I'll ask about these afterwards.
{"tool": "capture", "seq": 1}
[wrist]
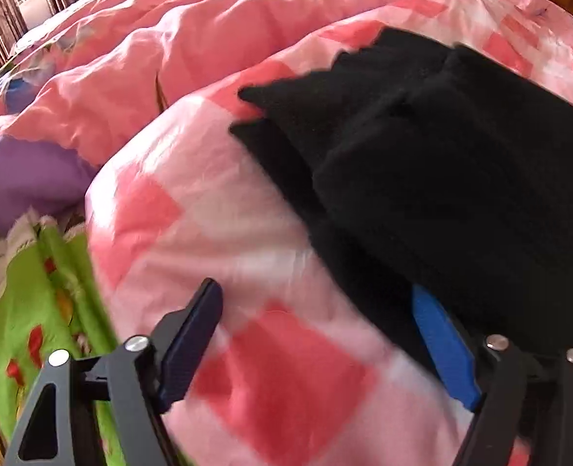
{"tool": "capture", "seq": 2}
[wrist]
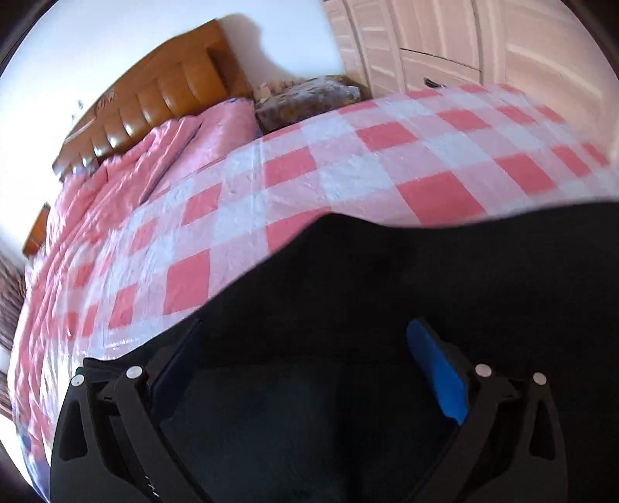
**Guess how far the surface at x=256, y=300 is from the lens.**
approx. 12.1 cm

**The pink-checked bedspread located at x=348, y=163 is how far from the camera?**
approx. 20.6 cm

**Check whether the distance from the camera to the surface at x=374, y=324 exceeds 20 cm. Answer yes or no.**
no

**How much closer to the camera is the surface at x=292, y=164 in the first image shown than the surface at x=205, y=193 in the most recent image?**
12.7 cm

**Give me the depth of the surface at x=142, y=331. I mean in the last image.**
approx. 17.7 cm

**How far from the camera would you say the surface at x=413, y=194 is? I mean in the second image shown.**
approx. 16.3 cm

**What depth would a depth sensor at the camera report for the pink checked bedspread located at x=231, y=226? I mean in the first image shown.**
approx. 12.9 cm

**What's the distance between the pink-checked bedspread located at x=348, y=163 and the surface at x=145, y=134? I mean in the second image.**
approx. 158.1 cm

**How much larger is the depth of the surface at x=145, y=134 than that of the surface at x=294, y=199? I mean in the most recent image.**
approx. 91.9 cm

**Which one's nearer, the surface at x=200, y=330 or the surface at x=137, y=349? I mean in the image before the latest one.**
the surface at x=137, y=349

